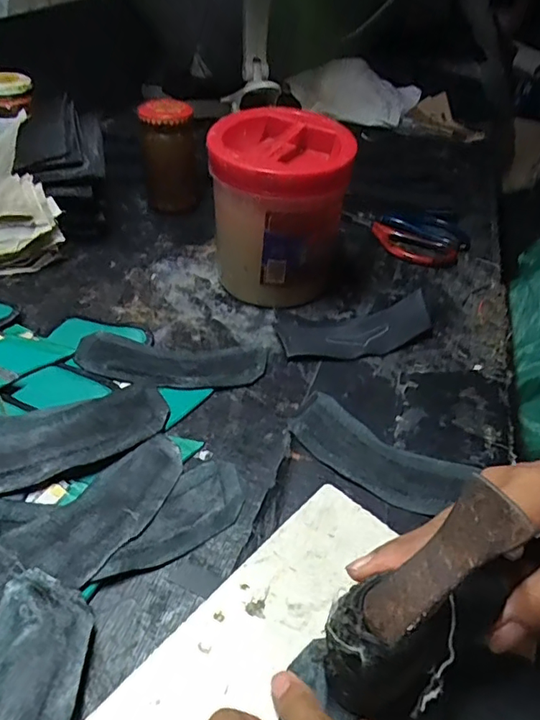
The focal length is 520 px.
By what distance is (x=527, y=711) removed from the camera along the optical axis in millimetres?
228

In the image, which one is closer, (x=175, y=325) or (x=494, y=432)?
(x=494, y=432)

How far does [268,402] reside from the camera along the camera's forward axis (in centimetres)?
39.2

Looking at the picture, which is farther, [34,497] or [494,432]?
[494,432]

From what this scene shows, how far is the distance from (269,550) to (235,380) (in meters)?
0.154

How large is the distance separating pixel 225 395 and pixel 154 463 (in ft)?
0.269

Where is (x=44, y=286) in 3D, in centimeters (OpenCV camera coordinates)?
(-21.3, -7.0, 48.9)

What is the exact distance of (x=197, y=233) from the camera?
575 millimetres

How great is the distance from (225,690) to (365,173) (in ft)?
2.162

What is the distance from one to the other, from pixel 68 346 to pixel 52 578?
0.638 ft

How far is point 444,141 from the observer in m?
0.825

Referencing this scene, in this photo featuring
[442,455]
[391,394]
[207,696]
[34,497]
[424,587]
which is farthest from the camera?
[391,394]

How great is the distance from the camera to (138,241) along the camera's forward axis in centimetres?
55.8

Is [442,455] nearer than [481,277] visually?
Yes

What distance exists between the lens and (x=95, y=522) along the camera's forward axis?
295 mm

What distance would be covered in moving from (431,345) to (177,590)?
0.960ft

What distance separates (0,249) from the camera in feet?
1.569

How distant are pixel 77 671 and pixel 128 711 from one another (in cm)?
3.5

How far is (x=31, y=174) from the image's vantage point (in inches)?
18.88

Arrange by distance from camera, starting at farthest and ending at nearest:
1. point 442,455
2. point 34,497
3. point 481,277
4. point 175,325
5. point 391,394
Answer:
1. point 481,277
2. point 175,325
3. point 391,394
4. point 442,455
5. point 34,497

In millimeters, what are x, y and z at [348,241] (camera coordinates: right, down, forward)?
(90, -135, 590)

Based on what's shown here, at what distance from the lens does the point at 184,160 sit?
1.869 ft

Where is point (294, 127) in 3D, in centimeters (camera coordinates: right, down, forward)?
(2.2, -20.2, 44.9)
